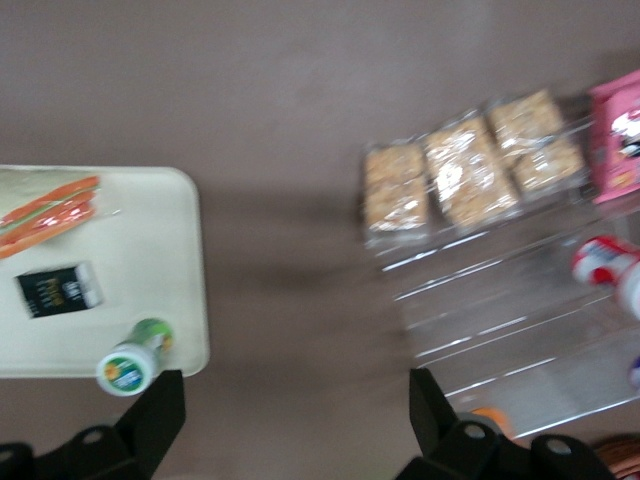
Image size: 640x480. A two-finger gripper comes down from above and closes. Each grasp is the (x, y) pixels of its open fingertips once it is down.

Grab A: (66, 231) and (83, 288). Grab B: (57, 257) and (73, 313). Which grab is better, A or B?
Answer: B

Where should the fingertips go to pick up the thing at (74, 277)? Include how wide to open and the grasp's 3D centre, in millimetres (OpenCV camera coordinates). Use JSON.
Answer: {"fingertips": [[71, 256], [93, 310]], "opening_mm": 72, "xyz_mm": [-292, 52, 461]}

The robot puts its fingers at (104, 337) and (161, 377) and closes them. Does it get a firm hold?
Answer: Yes

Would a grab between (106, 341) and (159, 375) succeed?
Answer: Yes

